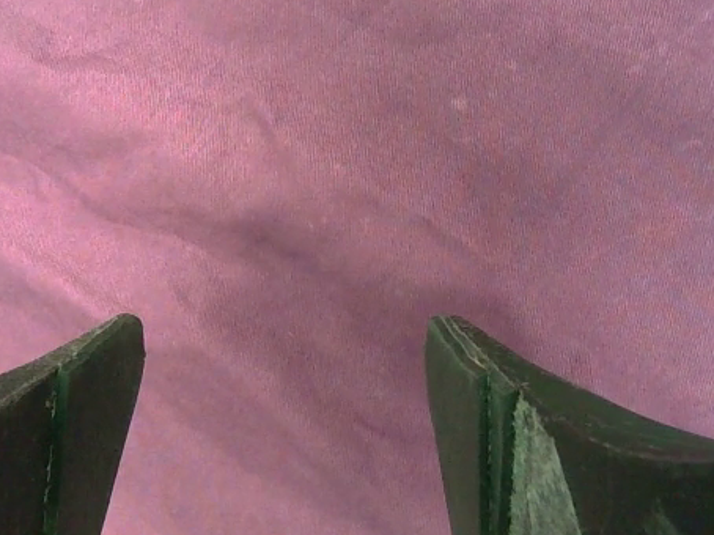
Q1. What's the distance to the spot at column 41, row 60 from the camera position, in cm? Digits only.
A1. 18.4

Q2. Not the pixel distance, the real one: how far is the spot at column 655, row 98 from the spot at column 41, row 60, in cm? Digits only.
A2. 17.5

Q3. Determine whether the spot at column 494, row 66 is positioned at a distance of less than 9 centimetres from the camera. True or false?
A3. false

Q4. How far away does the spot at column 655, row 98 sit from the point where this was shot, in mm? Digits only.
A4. 156

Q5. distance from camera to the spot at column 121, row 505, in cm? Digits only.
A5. 22.2

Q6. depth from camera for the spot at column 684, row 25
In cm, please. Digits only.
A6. 15.1

